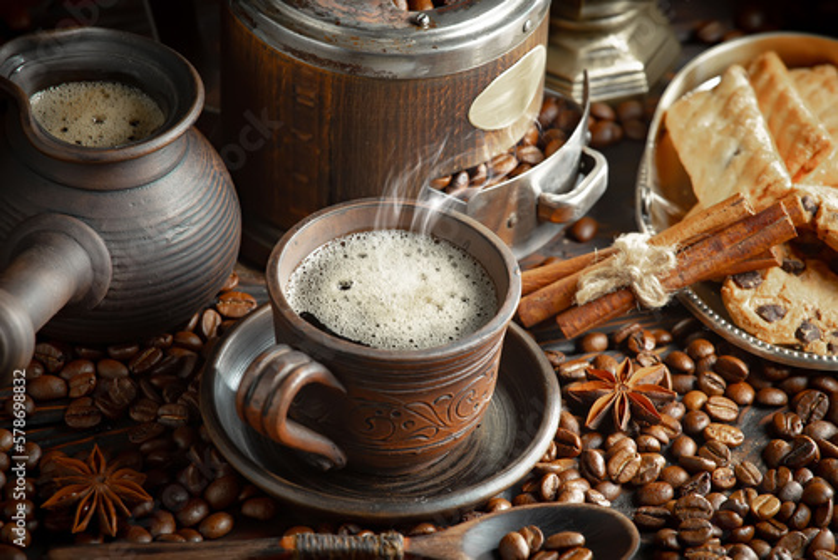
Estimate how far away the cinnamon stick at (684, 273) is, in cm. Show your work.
Edges: (562, 332), (791, 216)
Real span ≈ 10.3 cm
Span in the image = √((791 − 562)² + (332 − 216)²) = 257 px
Focal length ≈ 1750 px
Depth = focal length × real span / span in the image = 1750 × 10.3 / 257 = 70.1 cm
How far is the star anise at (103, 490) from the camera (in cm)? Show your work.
Edges: (45, 501), (152, 500)
Real span ≈ 3.9 cm
Span in the image = √((152 − 45)² + (501 − 500)²) = 107 px
Depth = focal length × real span / span in the image = 1750 × 3.9 / 107 = 63.8 cm
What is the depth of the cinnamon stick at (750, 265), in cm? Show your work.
Edges: (710, 281), (783, 252)
Real span ≈ 3.1 cm
Span in the image = √((783 − 710)² + (281 − 252)²) = 79 px
Depth = focal length × real span / span in the image = 1750 × 3.1 / 79 = 68.7 cm
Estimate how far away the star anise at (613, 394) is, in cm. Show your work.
Edges: (565, 394), (675, 394)
Real span ≈ 4.3 cm
Span in the image = 675 − 565 = 110 px
Depth = focal length × real span / span in the image = 1750 × 4.3 / 110 = 68.4 cm
